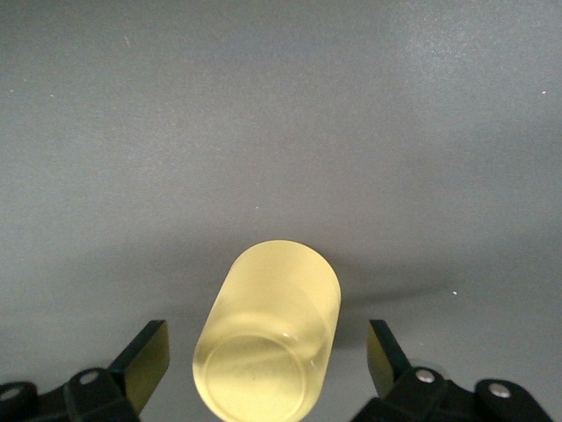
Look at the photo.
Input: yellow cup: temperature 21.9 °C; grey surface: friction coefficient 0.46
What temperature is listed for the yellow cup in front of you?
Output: The yellow cup's listed temperature is 21.9 °C.
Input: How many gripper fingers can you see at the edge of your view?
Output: Two fingers
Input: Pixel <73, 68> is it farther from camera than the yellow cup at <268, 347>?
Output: yes
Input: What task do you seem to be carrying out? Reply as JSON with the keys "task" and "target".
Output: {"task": "lining up the gripper, likely to grasp an object", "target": "yellow cup"}
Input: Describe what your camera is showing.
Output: A pale yellow, cylindrical cup sits on a plain grey surface between two black gripper fingers.
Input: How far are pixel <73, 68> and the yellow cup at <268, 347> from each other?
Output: approximately 8.1 inches
